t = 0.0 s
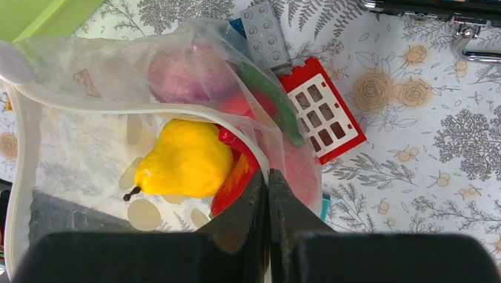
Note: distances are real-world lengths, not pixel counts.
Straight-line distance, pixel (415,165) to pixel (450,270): 13.4 in.
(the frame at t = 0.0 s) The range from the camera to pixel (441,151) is 12.7 in.
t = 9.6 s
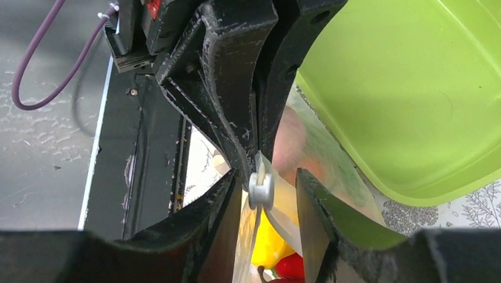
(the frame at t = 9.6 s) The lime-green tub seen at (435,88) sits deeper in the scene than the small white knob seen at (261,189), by 10.9 in.
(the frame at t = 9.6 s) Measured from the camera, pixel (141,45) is 5.9 in away.
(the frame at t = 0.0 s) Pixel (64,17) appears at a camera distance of 14.3 in.
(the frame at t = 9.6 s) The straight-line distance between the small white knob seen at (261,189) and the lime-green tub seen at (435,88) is 15.1 in.
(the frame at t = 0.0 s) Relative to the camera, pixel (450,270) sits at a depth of 1.2 in.
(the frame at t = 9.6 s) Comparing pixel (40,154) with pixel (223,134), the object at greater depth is pixel (40,154).
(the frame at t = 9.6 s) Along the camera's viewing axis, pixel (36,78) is 20.9 in out.
